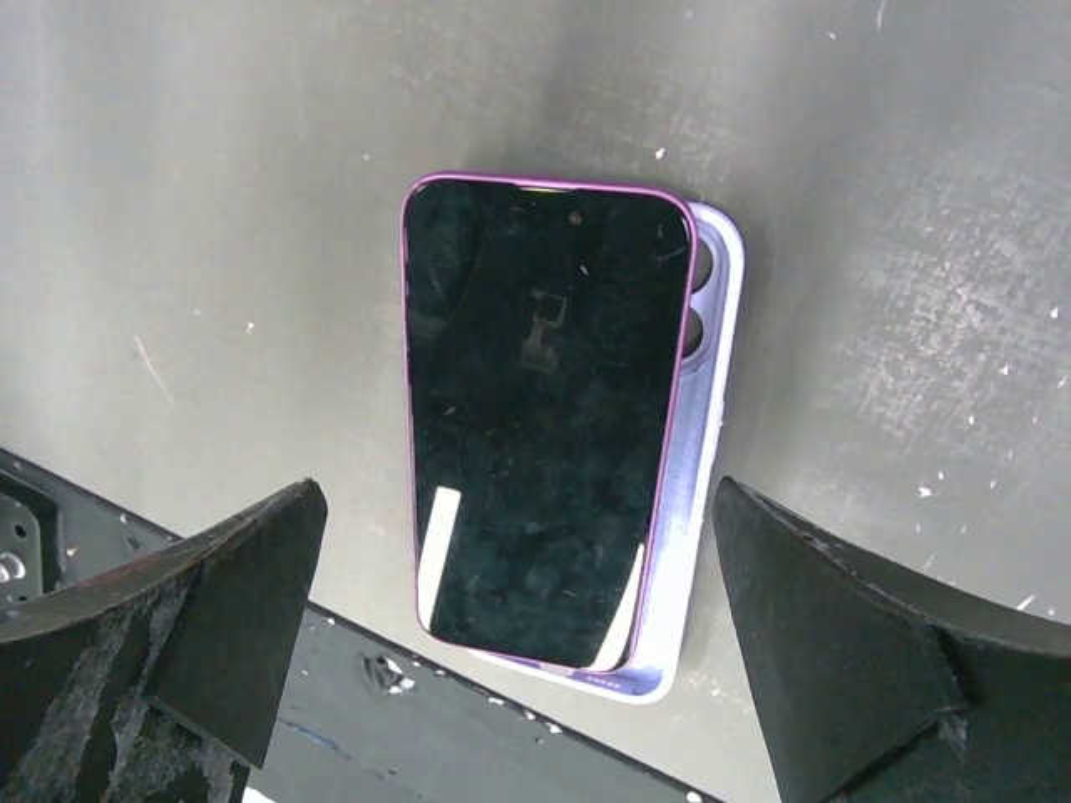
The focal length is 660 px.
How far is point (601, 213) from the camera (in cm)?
14.6
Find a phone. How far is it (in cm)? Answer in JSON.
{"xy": [548, 288], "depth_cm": 15.5}
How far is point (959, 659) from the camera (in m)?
0.066
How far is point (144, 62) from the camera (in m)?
0.195
